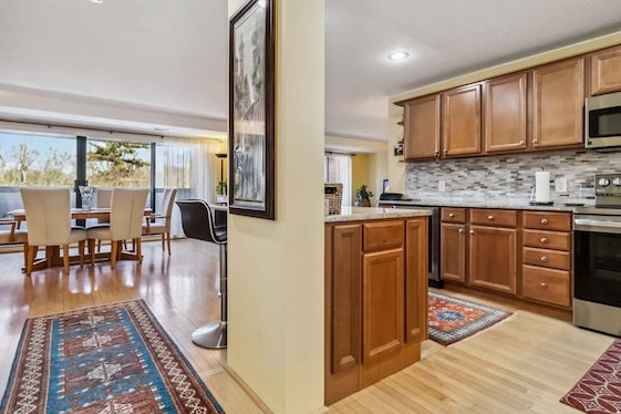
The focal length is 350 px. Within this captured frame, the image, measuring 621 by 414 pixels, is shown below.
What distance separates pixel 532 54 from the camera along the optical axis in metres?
3.16

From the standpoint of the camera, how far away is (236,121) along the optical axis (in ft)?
5.93

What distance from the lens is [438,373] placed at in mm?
1890

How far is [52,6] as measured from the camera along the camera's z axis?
2366mm

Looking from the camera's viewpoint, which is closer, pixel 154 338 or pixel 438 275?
pixel 154 338

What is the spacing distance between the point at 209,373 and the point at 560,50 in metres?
3.67

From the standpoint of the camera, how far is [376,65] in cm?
351

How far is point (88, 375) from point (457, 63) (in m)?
3.81

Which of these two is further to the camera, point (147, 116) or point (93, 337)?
point (147, 116)

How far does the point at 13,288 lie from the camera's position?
3357 millimetres

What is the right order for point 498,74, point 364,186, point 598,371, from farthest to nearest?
point 364,186, point 498,74, point 598,371

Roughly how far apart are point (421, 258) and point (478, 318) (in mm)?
1112

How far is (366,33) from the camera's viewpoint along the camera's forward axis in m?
2.82

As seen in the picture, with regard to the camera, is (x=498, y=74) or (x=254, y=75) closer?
(x=254, y=75)

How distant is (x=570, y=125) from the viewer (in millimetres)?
2852

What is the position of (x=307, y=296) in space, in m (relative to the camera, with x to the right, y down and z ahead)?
(-0.02, 0.38, 1.47)

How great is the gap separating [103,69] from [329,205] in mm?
3193

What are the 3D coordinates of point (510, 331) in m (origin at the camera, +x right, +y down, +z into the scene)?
(1.41, 0.88, 2.47)

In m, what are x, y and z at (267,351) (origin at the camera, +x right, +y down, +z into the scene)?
(-0.19, 0.64, 1.53)

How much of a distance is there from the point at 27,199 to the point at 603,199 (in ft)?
17.8

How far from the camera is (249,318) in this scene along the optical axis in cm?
166

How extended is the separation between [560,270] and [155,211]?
6.72 metres

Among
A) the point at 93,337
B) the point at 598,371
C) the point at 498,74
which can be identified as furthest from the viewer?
the point at 498,74
